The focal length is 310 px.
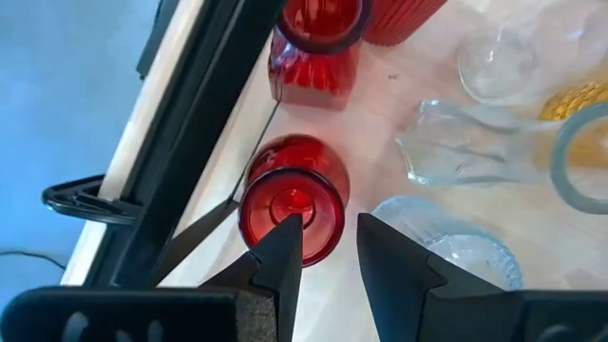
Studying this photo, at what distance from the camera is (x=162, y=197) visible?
9.2 centimetres

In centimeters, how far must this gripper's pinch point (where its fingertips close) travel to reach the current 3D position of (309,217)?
1.9

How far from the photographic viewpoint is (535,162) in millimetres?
223

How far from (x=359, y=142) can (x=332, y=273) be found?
0.423 ft

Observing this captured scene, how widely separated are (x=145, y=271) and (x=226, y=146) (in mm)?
182

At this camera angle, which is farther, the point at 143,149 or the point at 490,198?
the point at 143,149

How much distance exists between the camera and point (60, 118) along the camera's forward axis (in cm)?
110.7

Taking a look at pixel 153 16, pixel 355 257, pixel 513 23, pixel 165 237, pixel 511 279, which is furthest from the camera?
pixel 153 16

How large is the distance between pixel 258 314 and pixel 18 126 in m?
1.504

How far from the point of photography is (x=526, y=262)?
23.4 centimetres

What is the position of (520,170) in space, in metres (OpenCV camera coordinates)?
(0.157, -0.002, 0.224)

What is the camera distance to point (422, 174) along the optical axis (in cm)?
22.5

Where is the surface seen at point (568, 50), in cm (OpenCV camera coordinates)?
(18.5, -8.7, 21.5)

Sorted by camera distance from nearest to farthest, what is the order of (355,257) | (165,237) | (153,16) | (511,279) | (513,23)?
(165,237) → (511,279) → (513,23) → (355,257) → (153,16)

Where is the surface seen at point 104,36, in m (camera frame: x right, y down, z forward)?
(-0.710, -0.483, 1.071)

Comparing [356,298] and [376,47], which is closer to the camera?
[376,47]

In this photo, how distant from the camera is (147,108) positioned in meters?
0.252

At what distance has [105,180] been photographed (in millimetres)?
264

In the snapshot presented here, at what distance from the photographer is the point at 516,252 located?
0.763 feet

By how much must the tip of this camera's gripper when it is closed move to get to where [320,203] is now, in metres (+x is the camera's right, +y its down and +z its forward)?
(-0.004, -0.007, 0.014)

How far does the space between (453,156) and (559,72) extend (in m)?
0.094

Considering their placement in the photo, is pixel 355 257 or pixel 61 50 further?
pixel 61 50

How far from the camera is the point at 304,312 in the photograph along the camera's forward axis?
28.6 cm

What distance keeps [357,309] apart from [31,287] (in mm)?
1491

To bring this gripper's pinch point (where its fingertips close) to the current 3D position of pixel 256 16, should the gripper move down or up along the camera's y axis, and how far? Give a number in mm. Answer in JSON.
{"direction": "up", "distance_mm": 63}

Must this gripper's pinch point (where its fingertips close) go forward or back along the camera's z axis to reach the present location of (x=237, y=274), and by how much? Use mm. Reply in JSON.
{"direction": "back", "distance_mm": 47}

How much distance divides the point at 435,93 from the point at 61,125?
133.4cm
